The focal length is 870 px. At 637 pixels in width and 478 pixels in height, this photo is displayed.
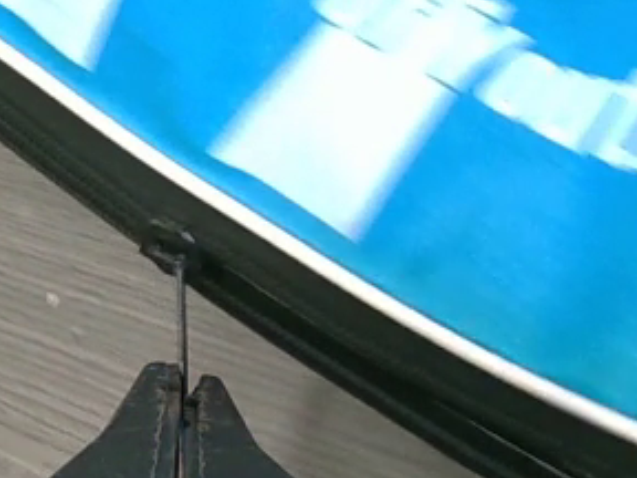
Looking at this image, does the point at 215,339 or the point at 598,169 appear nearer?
the point at 598,169

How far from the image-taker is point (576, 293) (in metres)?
0.179

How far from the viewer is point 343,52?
202mm

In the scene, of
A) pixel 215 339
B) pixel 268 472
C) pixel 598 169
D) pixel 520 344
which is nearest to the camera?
pixel 268 472

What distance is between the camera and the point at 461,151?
19.2cm

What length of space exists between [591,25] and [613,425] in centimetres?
9.6

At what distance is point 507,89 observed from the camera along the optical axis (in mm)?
201

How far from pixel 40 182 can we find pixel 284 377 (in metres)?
0.102

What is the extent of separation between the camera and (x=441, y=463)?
0.199 metres

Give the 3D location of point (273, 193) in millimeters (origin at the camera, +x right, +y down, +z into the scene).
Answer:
(-10, -9, 183)

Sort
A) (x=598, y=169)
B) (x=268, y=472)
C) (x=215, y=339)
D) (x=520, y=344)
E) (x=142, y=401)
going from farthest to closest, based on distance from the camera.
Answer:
1. (x=215, y=339)
2. (x=598, y=169)
3. (x=520, y=344)
4. (x=142, y=401)
5. (x=268, y=472)

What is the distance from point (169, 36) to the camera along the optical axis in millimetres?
199

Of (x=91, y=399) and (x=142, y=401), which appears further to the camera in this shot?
(x=91, y=399)

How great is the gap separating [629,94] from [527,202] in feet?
0.121

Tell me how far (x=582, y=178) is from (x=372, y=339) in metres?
0.060

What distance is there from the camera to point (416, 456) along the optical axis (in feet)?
0.658

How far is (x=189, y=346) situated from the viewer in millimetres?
224

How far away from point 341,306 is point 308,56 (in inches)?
2.54

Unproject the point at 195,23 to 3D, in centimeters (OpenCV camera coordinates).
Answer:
(-2.9, -5.0, 20.2)

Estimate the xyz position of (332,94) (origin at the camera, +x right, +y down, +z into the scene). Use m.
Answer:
(0.003, -0.032, 0.197)

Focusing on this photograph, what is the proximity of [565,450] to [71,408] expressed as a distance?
0.417ft

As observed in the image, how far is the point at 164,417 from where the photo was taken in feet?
0.388
